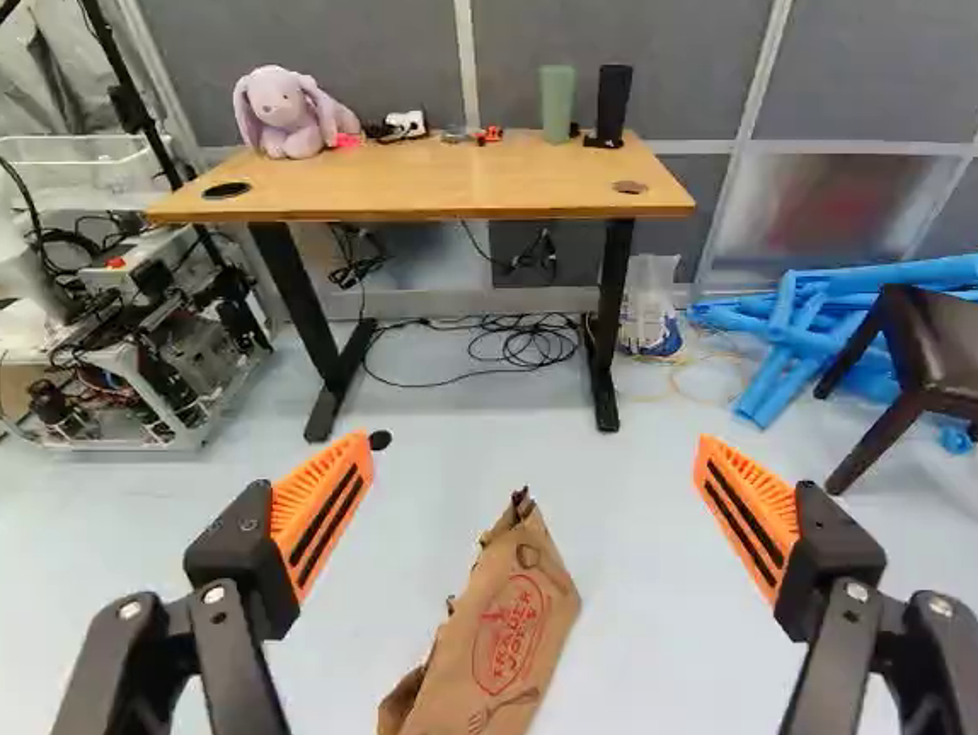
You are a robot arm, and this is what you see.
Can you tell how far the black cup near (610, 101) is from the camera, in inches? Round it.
The camera is 44 inches from the black cup near (610, 101).
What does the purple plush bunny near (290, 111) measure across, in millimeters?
219 millimeters
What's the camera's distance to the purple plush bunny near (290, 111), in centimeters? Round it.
Estimated at 94 centimeters.
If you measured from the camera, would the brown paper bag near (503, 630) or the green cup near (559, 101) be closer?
Going with the brown paper bag.
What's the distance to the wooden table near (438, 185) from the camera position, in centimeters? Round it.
Roughly 87 centimeters.
